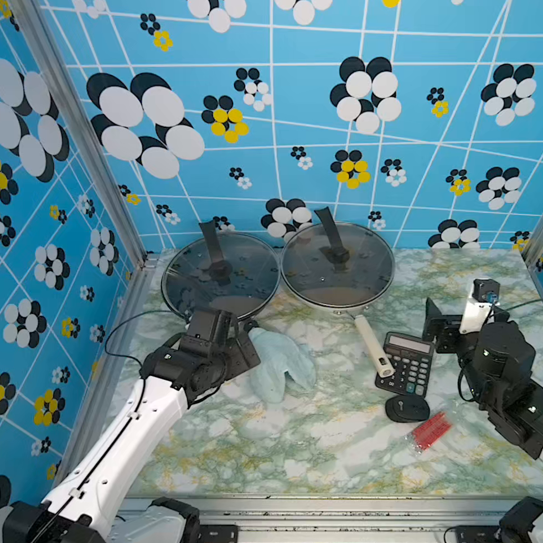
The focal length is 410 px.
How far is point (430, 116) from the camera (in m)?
0.940
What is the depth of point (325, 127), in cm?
95.9
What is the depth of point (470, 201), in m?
1.116
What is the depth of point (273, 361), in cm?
86.2
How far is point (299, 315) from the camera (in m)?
1.095
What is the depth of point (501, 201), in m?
1.118
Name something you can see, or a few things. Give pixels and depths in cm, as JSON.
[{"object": "red items in bag", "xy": [431, 432], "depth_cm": 88.4}, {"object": "black computer mouse", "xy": [398, 409], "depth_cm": 89.5}]
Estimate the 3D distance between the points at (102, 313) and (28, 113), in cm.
51.9
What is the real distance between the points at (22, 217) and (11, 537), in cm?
61.1
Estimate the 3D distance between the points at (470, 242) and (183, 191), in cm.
84.6
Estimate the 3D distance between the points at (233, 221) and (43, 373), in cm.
59.6
